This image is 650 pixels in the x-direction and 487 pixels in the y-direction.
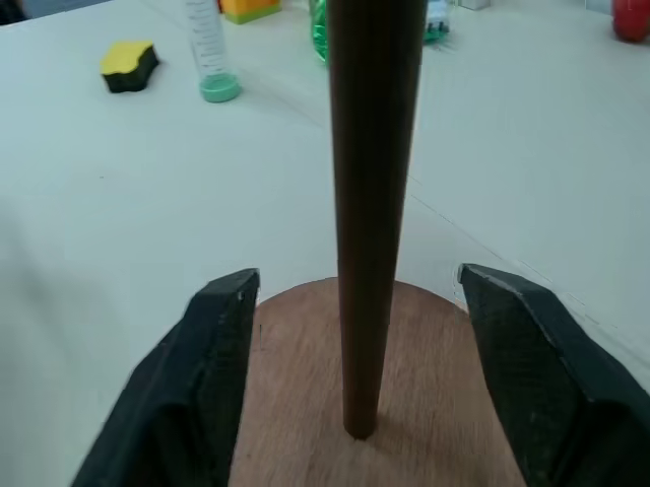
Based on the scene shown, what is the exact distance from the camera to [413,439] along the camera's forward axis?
133 mm

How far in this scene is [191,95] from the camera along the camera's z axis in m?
0.358

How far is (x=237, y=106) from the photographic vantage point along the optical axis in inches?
13.50

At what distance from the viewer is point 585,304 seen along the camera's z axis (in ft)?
0.645

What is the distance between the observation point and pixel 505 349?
0.079 m

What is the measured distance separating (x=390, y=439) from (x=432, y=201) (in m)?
0.156

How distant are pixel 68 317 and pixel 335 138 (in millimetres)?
192

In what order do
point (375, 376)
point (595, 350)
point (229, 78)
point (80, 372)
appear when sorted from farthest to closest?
point (229, 78)
point (80, 372)
point (375, 376)
point (595, 350)

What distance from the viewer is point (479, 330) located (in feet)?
0.305

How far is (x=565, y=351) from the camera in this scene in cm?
6.2

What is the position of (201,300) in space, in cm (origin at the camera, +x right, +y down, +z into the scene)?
(-2.3, 1.1, 7.5)

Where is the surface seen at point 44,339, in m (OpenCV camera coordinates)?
(-0.133, 0.047, 0.189)

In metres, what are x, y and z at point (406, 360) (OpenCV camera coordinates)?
(0.033, 0.046, 0.153)

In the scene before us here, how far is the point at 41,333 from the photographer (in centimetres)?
19.1

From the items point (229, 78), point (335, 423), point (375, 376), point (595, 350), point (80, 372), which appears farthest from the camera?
point (229, 78)

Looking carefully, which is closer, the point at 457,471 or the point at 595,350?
the point at 595,350

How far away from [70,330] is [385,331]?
0.168 meters

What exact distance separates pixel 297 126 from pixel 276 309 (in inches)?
7.31

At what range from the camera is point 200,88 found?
1.125ft

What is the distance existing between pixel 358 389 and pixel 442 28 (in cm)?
41.1

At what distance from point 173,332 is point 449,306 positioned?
0.131 m

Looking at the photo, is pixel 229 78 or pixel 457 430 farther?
pixel 229 78

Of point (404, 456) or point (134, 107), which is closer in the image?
point (404, 456)
